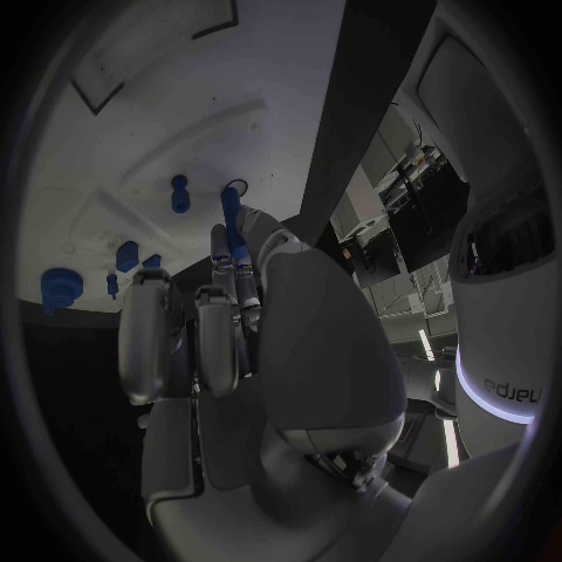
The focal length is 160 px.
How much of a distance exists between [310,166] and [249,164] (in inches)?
3.20

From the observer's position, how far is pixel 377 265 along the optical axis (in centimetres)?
148.8

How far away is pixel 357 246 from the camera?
5.272 ft

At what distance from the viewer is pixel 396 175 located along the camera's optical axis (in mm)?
800

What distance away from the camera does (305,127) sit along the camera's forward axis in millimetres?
110

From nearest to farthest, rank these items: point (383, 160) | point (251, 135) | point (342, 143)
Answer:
point (251, 135) < point (342, 143) < point (383, 160)

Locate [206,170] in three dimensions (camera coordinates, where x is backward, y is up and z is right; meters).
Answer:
(-0.102, 0.067, -0.054)

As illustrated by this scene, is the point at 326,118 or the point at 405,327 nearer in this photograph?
the point at 326,118

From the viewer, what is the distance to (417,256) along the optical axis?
830mm

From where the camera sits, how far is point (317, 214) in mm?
291

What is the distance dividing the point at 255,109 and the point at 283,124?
30 millimetres

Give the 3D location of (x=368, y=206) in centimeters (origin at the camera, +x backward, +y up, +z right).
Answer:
(-137.5, 59.9, 92.0)

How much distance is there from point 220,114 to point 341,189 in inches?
8.73

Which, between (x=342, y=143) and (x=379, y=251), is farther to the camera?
(x=379, y=251)

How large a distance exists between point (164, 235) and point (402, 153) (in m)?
1.117

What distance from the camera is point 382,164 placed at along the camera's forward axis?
2.502 feet

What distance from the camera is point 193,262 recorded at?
0.223 meters

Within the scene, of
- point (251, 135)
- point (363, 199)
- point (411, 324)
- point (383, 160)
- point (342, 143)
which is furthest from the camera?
point (411, 324)

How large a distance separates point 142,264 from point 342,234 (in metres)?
1.697

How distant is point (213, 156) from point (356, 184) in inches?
65.50

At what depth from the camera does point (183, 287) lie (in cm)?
28.6

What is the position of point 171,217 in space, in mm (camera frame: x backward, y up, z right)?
(-122, 47, -97)

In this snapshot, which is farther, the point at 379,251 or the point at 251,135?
the point at 379,251
